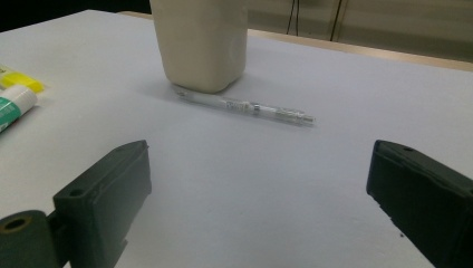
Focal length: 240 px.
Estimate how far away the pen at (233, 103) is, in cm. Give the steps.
Real span ~ 14.7 cm
Edges: (178, 93), (314, 120)
Apparent span = sqrt((314 - 178)**2 + (120 - 93)**2) = 139 px
Depth = focal length * real span / apparent span = 240 * 14.7 / 139 = 25.4 cm
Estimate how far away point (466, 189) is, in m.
0.060
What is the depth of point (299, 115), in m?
0.234
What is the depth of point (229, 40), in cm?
24.7
